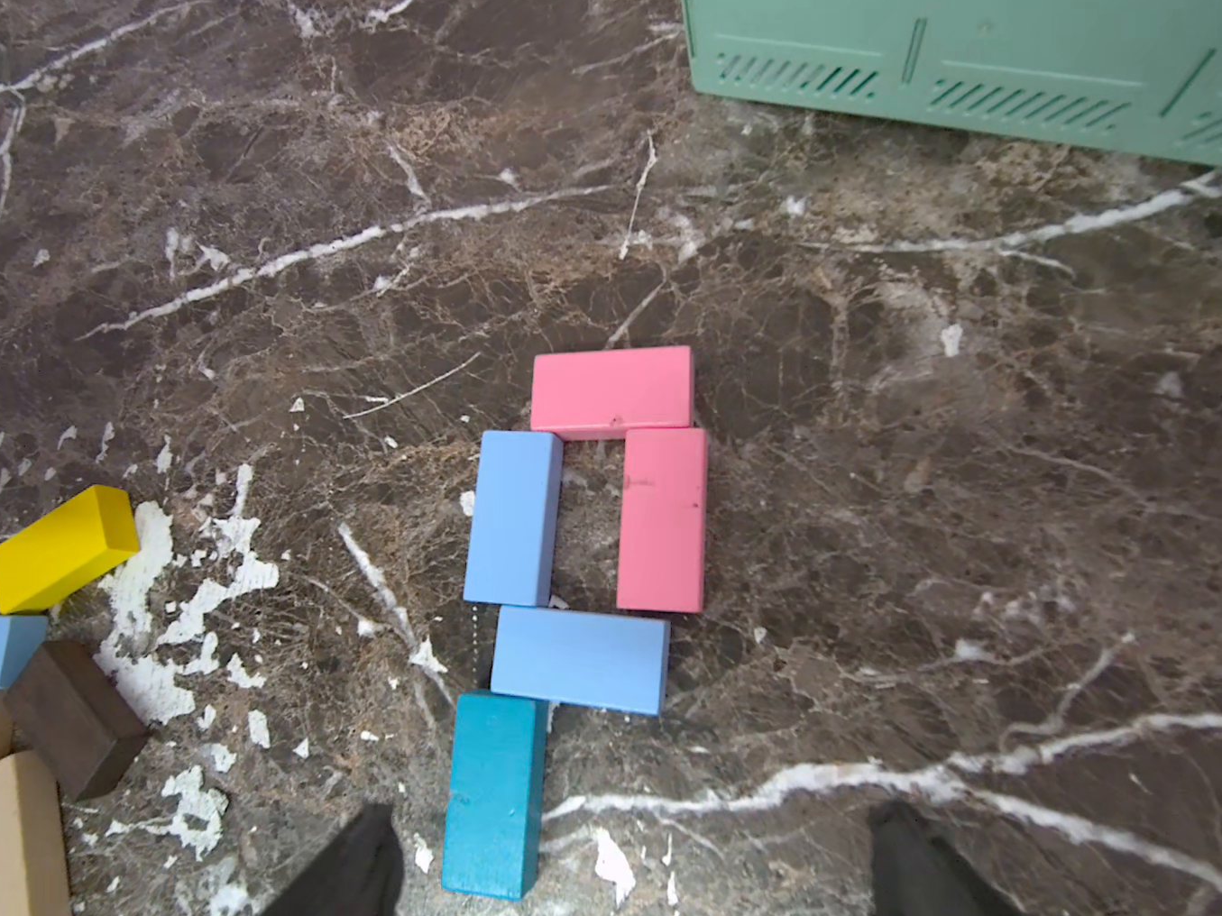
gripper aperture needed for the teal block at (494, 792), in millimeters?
Close to 32 mm.
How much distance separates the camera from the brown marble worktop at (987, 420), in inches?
It's 8.3 in away.
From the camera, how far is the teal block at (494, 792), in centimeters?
It's 20.8 cm away.
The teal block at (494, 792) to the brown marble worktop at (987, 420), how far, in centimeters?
20.8 cm or so.
